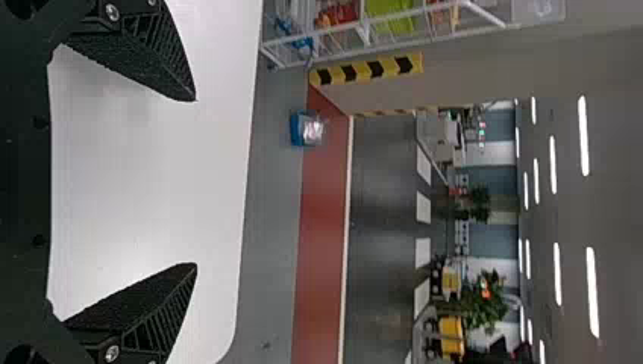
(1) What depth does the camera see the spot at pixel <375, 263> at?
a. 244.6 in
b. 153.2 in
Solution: b
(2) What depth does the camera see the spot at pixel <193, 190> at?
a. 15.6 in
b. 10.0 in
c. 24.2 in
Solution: a
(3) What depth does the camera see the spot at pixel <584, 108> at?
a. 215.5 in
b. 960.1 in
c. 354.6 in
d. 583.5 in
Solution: a
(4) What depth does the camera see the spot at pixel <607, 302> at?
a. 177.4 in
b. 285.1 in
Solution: a
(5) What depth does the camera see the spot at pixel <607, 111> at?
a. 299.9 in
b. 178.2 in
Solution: b
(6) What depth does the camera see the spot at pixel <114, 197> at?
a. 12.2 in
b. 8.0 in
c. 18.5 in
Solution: a
